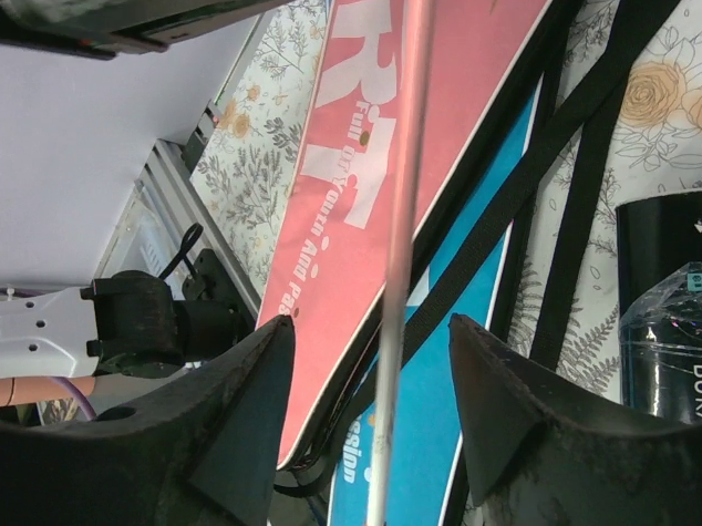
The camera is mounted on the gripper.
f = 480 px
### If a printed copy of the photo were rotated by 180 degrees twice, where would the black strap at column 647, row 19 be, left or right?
right

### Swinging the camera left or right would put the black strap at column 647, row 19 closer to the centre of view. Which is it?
right

